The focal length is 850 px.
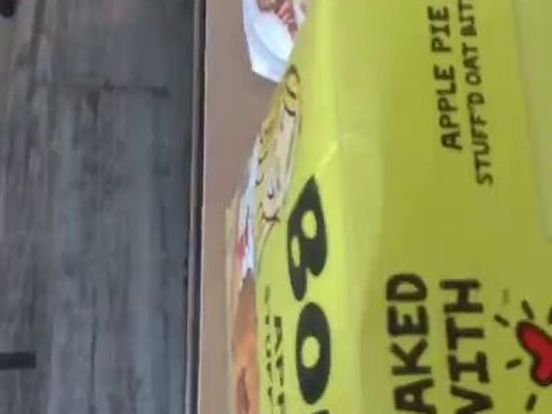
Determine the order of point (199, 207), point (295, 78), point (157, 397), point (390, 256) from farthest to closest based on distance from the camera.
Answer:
point (157, 397), point (199, 207), point (295, 78), point (390, 256)

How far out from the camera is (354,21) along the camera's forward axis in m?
0.154

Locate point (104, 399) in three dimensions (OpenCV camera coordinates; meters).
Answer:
(-0.194, 0.218, 0.963)

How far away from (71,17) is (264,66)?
0.879 meters

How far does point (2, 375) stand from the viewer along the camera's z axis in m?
0.960

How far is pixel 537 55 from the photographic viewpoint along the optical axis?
155 millimetres

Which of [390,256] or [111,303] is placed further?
[111,303]

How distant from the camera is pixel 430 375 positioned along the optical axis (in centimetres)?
13.3

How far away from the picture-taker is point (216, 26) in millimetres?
324

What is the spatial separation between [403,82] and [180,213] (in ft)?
2.989

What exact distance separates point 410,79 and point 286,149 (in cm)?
3.9

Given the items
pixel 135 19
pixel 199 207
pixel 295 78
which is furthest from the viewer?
pixel 135 19

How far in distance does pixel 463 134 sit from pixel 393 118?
0.041ft

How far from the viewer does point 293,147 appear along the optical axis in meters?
0.172

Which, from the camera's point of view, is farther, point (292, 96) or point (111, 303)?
point (111, 303)

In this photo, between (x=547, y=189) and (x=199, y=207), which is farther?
(x=199, y=207)

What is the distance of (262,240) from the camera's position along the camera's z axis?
0.667 feet

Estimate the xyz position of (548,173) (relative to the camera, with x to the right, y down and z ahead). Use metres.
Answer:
(0.047, -0.006, 0.147)

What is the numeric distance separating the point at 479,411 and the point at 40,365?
90.0 cm

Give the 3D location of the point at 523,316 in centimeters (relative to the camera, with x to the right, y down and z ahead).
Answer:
(4.0, 1.8, 13.8)

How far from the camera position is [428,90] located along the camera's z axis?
0.150 metres

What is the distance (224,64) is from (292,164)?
0.507 ft

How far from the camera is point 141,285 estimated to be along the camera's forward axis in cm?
101.3
